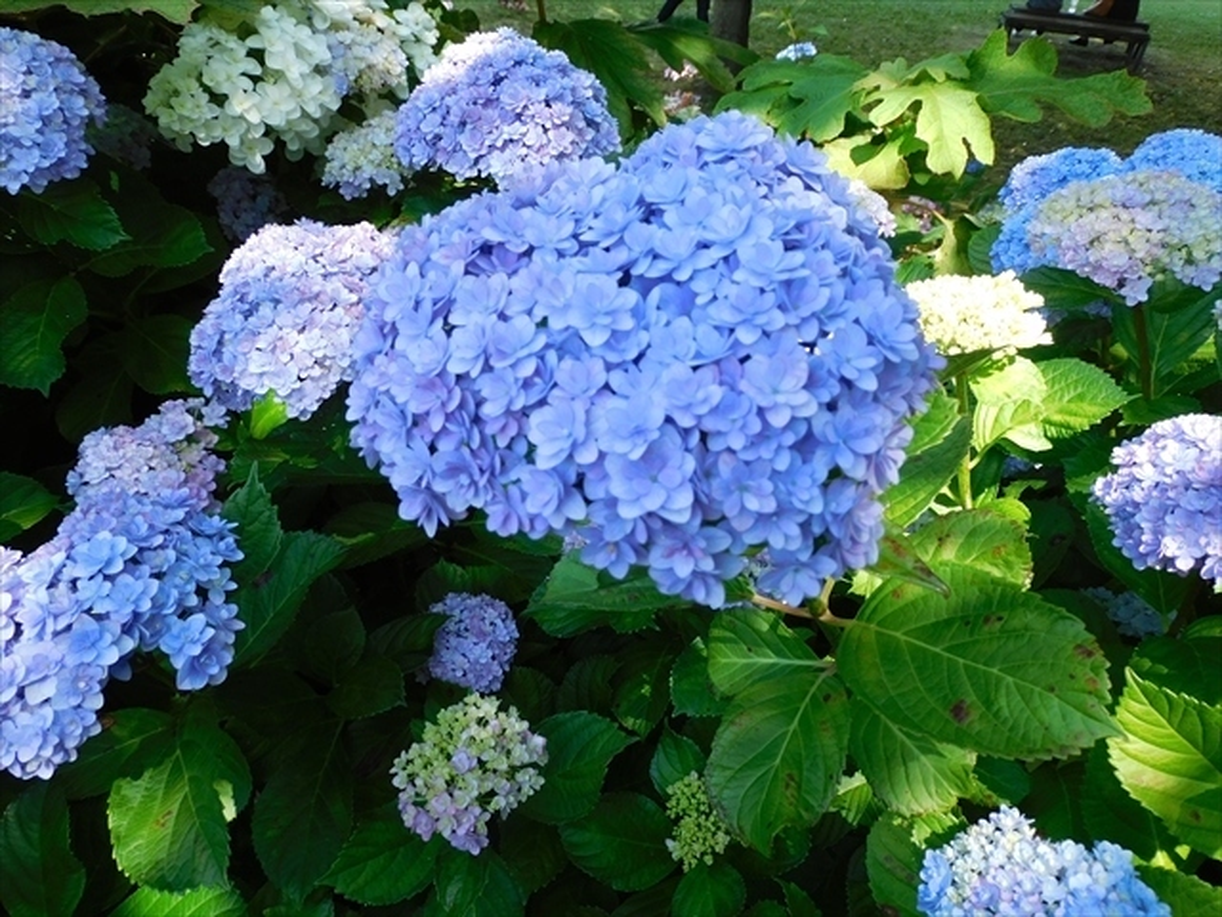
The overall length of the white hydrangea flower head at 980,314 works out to 77 millimeters.
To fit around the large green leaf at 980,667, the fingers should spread 79 millimeters.
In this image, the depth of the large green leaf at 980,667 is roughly 709 millimeters.
